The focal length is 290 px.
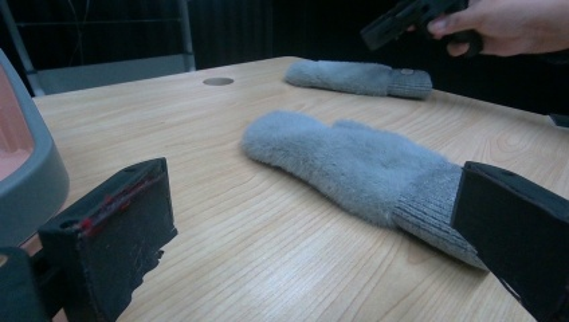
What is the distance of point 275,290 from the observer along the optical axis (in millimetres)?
149

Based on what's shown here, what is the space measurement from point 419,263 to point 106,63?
3.891 ft

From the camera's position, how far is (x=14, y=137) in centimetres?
25.1

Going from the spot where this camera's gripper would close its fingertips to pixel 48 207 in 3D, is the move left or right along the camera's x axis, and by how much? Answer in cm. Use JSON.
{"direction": "left", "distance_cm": 7.4}

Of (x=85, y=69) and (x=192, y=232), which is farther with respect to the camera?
(x=85, y=69)

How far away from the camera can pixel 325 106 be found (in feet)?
1.278

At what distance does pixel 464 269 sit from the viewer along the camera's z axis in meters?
0.164

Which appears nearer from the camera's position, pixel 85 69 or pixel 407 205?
pixel 407 205

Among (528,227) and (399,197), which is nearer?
(528,227)

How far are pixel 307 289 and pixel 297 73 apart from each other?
0.371 metres

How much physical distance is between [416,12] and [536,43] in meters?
0.145

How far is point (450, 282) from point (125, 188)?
16.5 centimetres

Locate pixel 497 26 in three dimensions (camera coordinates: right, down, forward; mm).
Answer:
(249, -159, 339)

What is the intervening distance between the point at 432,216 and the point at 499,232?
9.6cm

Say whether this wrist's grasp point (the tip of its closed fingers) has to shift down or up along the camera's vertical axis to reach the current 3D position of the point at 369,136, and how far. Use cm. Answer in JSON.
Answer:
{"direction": "up", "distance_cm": 2.7}

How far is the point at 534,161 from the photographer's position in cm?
27.3

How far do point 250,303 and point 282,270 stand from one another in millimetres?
26

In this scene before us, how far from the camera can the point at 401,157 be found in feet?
0.698

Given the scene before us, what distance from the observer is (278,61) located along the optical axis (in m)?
0.634

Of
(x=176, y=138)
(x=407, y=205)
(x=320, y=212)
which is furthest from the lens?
(x=176, y=138)

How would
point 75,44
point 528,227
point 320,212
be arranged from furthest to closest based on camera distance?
point 75,44
point 320,212
point 528,227

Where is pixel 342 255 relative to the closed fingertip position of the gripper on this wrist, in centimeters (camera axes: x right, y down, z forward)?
(2.4, 4.8, 5.7)

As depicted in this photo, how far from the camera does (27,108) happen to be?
0.118 metres

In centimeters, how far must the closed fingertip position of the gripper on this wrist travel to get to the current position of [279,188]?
11.5

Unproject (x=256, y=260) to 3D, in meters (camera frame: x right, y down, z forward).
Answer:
(-0.016, 0.057, 0.165)

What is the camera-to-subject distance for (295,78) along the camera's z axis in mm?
462

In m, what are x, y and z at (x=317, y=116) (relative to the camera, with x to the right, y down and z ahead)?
(0.040, -0.056, 0.360)
